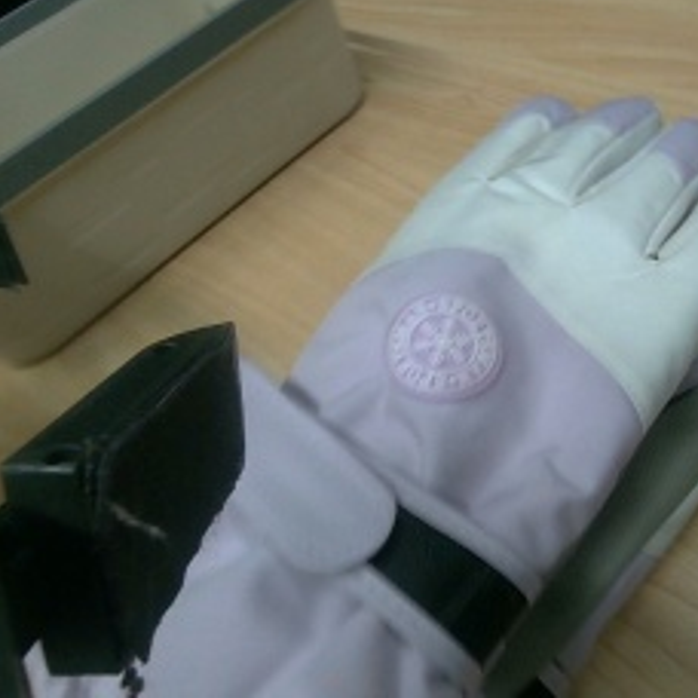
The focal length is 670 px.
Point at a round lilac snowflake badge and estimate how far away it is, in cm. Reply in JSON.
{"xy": [442, 338], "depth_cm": 16.3}
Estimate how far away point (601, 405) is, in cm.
15.8
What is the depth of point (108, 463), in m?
0.062
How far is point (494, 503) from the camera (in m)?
0.146
